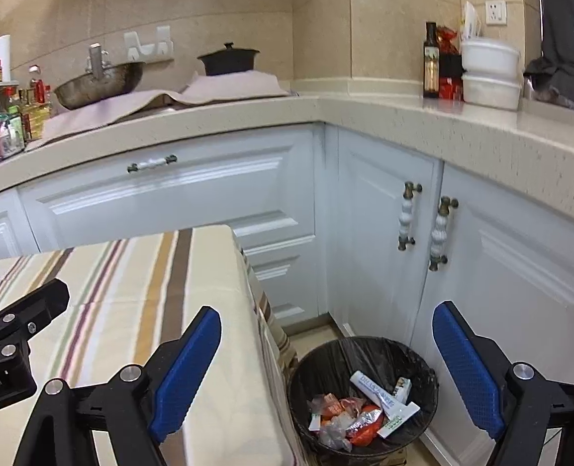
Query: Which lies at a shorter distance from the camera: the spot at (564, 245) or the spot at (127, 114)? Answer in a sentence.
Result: The closer one is the spot at (564, 245).
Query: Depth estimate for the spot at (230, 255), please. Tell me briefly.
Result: Depth: 48.7 cm.
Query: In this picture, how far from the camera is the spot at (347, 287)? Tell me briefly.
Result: About 80.4 cm from the camera.
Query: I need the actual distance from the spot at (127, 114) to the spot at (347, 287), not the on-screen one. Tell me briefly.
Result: Somewhere around 71.1 cm.
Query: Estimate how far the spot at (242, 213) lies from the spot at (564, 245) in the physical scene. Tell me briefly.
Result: Around 67.9 cm, point to point.
